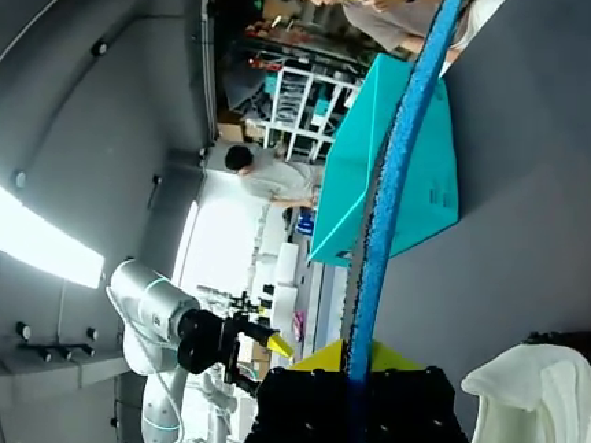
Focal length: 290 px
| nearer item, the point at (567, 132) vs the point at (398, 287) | the point at (567, 132) |
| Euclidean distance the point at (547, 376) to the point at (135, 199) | 4975 millimeters |
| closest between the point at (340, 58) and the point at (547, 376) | the point at (547, 376) |
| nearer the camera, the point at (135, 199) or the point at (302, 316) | the point at (302, 316) |
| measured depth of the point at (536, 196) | 211 millimeters |
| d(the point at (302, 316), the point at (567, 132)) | 1471 millimeters |
